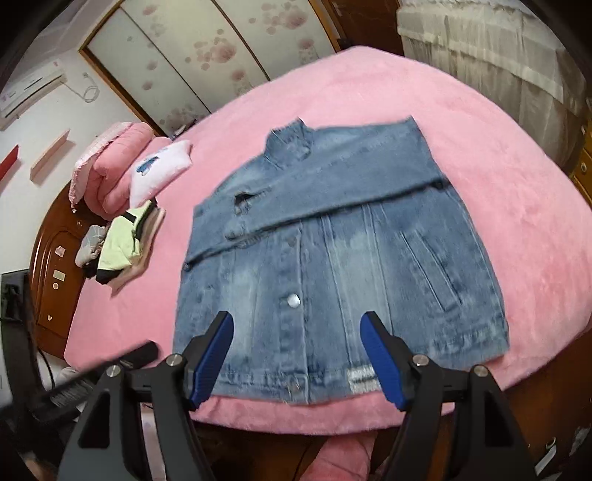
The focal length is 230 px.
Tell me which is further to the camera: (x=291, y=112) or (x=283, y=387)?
(x=291, y=112)

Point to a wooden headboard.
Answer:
(47,259)

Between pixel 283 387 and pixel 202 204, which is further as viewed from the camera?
pixel 202 204

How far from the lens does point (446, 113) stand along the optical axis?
1.180 ft

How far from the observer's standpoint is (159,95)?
4.954 feet

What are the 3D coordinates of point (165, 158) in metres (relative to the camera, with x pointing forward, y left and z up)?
(0.865, 0.636, 0.459)

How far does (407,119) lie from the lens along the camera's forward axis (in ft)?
1.302

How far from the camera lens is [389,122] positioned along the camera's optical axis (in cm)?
42.9

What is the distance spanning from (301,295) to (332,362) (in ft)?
0.348

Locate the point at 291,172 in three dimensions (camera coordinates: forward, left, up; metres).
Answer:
(0.474, 0.014, 0.181)

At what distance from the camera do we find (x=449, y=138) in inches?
12.95

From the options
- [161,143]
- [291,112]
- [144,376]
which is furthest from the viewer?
[161,143]

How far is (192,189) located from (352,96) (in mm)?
614

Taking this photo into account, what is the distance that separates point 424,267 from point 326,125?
462mm

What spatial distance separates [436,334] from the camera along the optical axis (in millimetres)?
201

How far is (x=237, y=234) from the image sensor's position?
0.441 metres

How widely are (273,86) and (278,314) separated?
1.283 m

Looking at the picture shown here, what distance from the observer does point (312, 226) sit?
370mm
